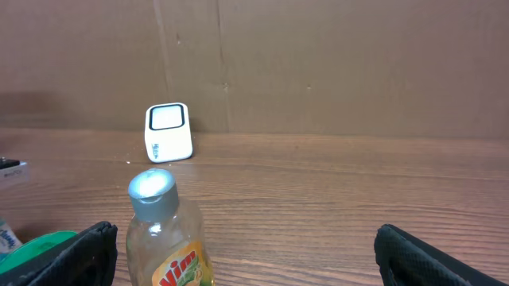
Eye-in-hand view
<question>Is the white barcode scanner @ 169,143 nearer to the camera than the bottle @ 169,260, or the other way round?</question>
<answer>the bottle</answer>
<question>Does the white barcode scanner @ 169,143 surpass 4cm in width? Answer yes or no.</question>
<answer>yes</answer>
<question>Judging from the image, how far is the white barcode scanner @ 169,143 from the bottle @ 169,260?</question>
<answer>about 14.1in</answer>
